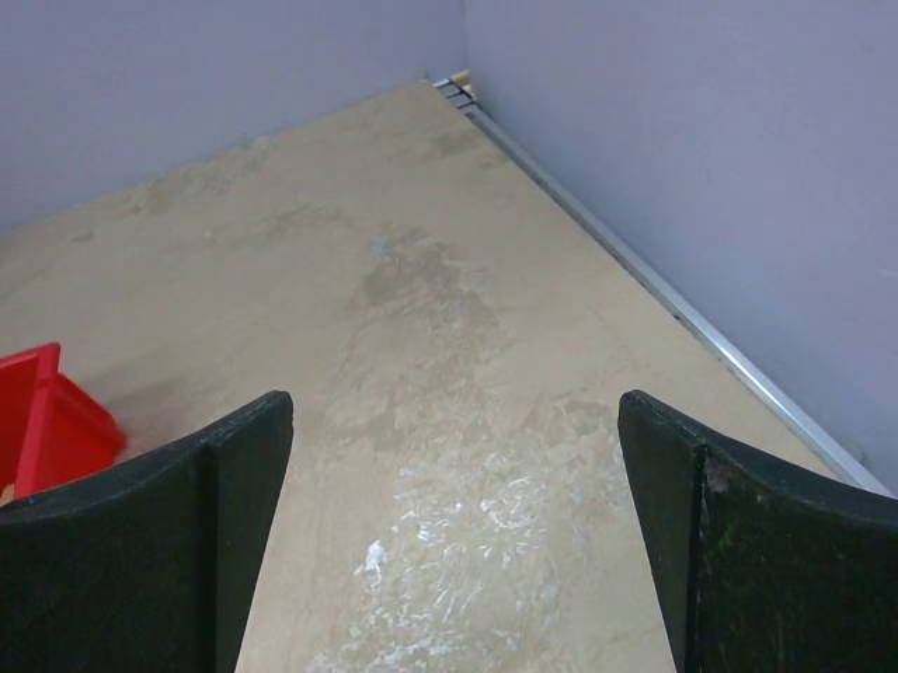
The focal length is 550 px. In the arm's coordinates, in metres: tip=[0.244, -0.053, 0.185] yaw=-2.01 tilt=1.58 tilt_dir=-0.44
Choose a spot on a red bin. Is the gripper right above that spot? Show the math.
Red bin: pixel (61, 438)
Spot straight below the gripper: (503, 590)
Error right in the image ≈ -0.246 m
Error up in the image ≈ 0.074 m
Image right, in the arm's axes = (cos(yaw), sin(yaw)) = (cos(-2.01), sin(-2.01)) = (-0.425, -0.905)
Image up, in the arm's axes = (-sin(yaw), cos(yaw)) = (0.905, -0.425)
Move = error right × image right + error up × image up = -0.246 × (-0.425, -0.905) + 0.074 × (0.905, -0.425) = (0.172, 0.191) m
Goal = tip + move = (0.244, -0.053) + (0.172, 0.191) = (0.416, 0.138) m
Length of the move = √(0.172² + 0.191²) = 0.257 m
Lined up (within 0.02 m)? 0.257 ≥ 0.02, so no
